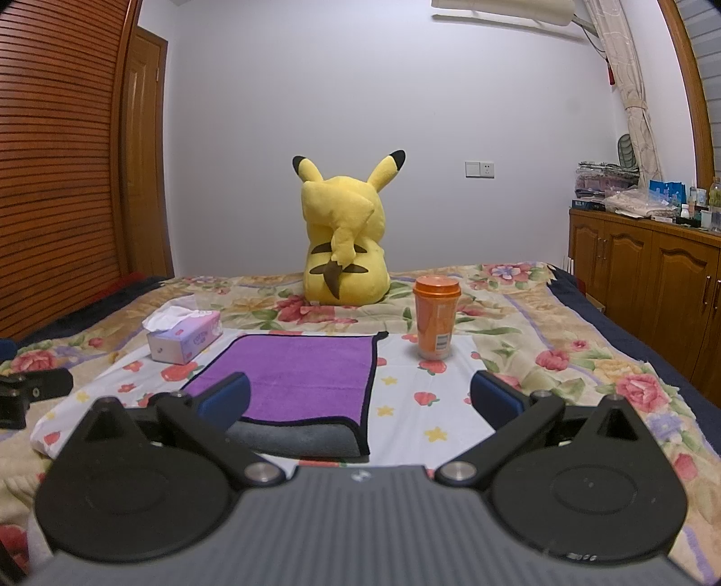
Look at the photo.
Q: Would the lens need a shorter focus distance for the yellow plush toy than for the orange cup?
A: no
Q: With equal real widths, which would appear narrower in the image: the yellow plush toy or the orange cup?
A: the yellow plush toy
